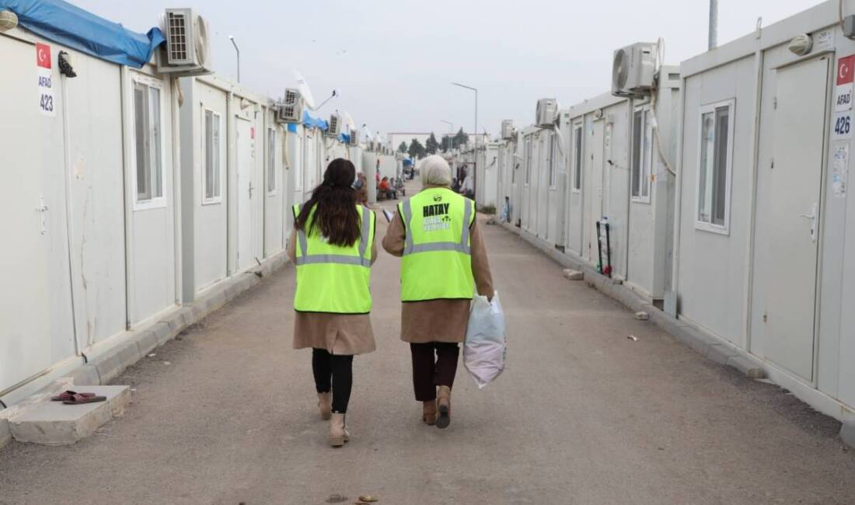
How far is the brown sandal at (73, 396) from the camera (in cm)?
627.0
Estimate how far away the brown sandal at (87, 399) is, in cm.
625.0
